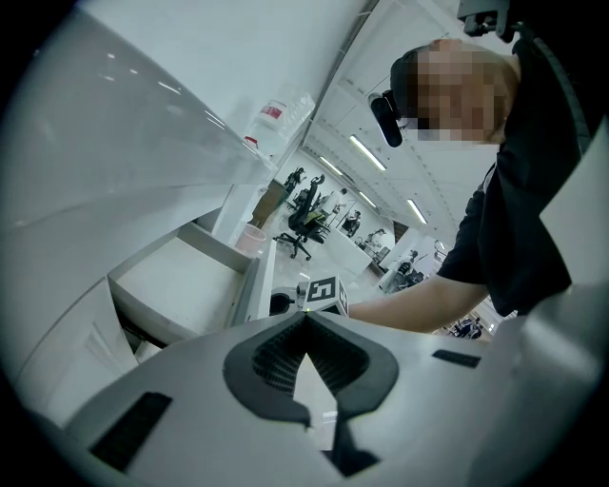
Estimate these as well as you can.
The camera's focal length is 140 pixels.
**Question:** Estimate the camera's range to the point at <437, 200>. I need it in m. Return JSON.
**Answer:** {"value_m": 2.75}

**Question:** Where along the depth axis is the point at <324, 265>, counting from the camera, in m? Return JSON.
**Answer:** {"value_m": 2.69}

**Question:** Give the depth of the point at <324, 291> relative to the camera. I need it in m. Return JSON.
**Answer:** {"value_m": 0.24}

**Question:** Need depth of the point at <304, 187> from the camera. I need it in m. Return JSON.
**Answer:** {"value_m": 5.28}

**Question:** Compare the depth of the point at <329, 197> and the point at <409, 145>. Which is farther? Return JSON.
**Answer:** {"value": "point at <329, 197>"}

